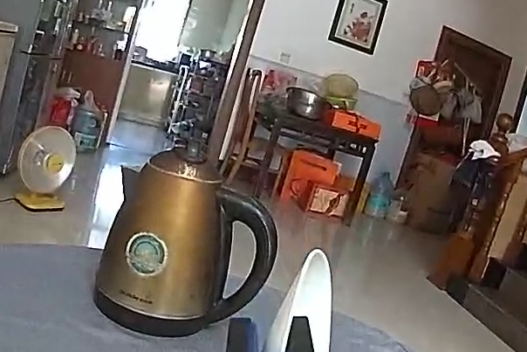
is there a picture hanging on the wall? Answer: yes, there's a framed picture hanging on the back wall.
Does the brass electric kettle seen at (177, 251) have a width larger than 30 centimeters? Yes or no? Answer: no
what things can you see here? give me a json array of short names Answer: ["kettle", "white curved object", "round heater or fan", "table", "metal bowl", "orange boxes", "water jugs", "framed picture", "door", "staircase", "cardboard box"]
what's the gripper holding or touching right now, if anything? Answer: it looks like there's a white curved object at the gripper's tips, though it's hard to tell if it's actually gripped.
